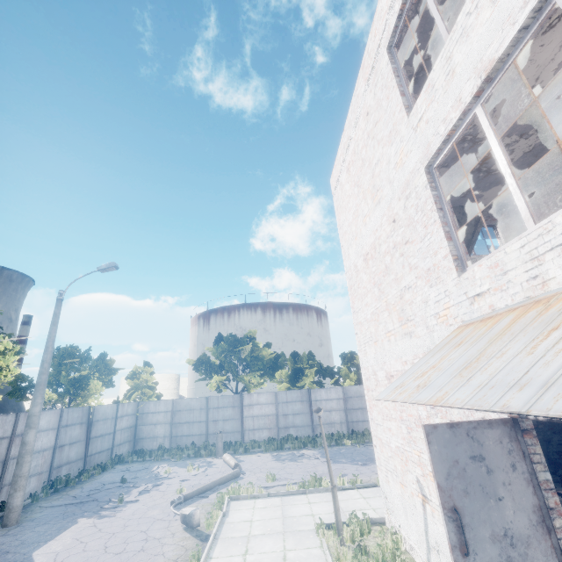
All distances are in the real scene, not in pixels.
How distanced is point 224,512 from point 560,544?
9542mm

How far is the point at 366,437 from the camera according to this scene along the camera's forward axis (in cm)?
2016

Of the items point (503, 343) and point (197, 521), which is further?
point (197, 521)

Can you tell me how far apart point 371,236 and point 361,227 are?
0.93m

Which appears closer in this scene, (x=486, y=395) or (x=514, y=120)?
(x=486, y=395)

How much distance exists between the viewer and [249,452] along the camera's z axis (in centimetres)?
1903

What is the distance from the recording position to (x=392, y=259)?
685cm

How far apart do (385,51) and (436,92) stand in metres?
2.85

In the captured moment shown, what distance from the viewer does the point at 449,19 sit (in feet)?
20.8

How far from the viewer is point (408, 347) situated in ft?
20.5

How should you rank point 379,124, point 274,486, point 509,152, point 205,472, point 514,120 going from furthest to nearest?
1. point 205,472
2. point 274,486
3. point 379,124
4. point 509,152
5. point 514,120

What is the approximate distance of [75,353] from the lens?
2264cm

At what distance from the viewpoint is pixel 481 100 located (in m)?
3.98

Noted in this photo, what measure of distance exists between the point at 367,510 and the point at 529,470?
7761 mm

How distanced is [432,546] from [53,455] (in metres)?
17.4

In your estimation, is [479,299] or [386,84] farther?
[386,84]

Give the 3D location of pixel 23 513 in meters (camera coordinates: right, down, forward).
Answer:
(-10.32, 9.30, 11.25)

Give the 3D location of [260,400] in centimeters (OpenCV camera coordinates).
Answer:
(-176, 1022, 2395)

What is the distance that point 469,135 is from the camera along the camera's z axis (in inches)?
198

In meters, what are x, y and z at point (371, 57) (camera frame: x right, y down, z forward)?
(2.38, -5.91, 7.43)

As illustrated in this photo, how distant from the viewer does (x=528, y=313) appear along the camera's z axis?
289 centimetres

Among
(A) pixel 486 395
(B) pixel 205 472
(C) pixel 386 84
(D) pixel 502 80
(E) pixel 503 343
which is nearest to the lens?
(A) pixel 486 395

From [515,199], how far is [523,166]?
3.46 m
